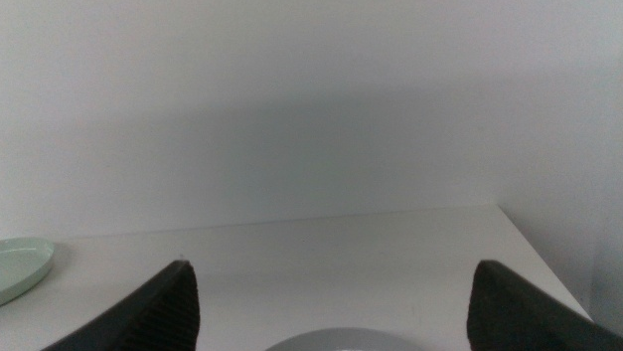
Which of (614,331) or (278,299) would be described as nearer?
(278,299)

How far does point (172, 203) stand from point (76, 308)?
206 millimetres

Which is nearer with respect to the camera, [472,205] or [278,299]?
[278,299]

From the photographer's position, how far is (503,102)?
59.7 cm

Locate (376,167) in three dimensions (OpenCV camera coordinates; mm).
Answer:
(91, -11, 635)

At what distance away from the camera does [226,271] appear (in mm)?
549

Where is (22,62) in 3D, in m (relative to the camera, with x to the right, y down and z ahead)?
(-0.394, -0.154, 0.607)

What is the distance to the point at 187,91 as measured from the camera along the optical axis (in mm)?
611

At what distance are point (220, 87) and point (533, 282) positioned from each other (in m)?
0.441

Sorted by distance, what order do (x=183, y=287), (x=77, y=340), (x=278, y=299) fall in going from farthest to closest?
(x=278, y=299) → (x=183, y=287) → (x=77, y=340)

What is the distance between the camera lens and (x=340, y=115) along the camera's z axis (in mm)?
612

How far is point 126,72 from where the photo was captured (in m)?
0.605

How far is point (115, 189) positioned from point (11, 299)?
196 millimetres

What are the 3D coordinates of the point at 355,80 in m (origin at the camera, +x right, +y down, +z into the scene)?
(0.058, -0.126, 0.595)

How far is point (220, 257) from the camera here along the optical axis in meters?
0.588

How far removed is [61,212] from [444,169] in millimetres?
574

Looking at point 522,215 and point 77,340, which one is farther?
point 522,215

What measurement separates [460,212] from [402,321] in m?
0.263

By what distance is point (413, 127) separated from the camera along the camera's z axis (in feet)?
2.014

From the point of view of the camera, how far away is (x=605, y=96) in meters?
0.588

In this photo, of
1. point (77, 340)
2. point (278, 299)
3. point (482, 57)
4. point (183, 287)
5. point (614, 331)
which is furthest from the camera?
point (614, 331)

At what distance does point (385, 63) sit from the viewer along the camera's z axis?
0.586 meters

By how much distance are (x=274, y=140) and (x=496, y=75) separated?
0.303 m
